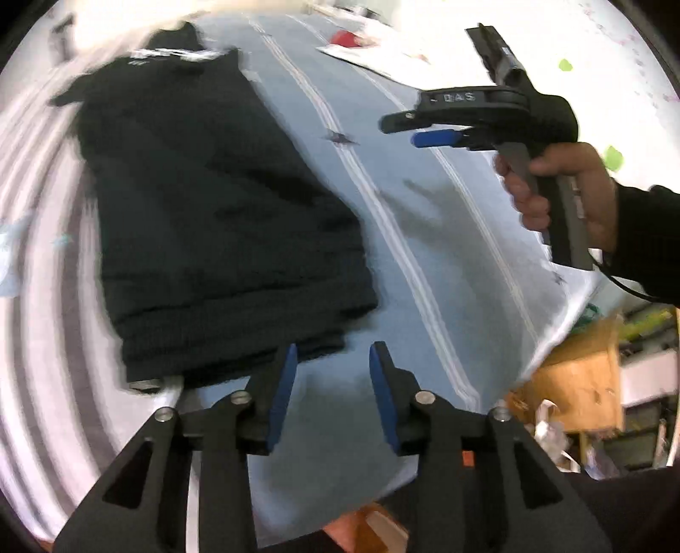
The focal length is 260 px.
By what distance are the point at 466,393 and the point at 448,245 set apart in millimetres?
157

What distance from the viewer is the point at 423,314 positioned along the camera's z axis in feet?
0.76

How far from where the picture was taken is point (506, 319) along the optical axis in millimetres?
257

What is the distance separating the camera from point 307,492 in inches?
5.70

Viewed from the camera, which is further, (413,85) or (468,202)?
(413,85)

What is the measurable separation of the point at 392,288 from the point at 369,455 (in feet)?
0.47

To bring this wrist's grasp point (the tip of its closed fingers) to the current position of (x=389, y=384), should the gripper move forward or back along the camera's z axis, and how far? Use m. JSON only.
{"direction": "back", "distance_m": 0.042}

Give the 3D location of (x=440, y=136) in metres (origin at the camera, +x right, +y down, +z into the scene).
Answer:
(0.084, -0.113, 0.179)

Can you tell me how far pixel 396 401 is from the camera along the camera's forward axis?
0.08 meters

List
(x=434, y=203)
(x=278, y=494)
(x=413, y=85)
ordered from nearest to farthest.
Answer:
(x=278, y=494) → (x=434, y=203) → (x=413, y=85)

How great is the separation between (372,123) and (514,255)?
270mm

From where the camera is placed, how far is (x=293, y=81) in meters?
0.33

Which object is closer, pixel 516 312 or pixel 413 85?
pixel 516 312

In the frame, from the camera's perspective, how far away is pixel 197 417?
0.07m

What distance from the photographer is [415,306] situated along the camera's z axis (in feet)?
0.76

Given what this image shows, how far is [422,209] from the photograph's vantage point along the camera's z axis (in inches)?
11.06

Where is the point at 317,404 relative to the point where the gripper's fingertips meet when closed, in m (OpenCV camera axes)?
(-0.014, 0.057, 0.045)

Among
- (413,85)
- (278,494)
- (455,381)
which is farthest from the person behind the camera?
(413,85)

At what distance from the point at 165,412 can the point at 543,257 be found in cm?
48.9

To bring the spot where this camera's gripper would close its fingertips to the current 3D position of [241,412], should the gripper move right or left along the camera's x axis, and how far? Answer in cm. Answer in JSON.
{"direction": "left", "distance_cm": 2.9}

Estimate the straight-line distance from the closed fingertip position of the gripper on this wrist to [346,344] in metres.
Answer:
0.07

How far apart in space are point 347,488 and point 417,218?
26.5 cm

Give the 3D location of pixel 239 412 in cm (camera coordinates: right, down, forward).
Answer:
(-2.9, 4.1, 6.9)

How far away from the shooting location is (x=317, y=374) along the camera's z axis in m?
0.18

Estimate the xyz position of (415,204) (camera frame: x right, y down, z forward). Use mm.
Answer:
(89, -81, 280)

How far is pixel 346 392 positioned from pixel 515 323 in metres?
0.22
